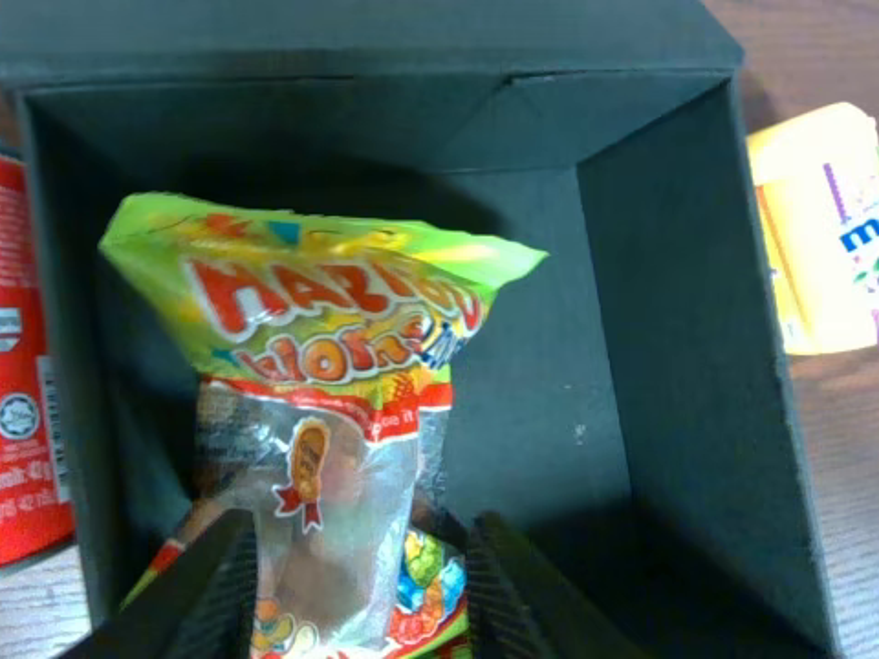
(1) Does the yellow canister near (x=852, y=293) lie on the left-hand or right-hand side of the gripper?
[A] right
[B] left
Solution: A
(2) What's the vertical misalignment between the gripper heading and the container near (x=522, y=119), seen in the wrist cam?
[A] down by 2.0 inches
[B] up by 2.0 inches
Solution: B
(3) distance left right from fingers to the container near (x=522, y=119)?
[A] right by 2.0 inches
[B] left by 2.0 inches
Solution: A
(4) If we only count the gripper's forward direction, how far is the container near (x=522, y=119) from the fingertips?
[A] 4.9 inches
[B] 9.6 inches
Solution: A
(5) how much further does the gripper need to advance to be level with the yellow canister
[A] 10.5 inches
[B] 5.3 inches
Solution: B
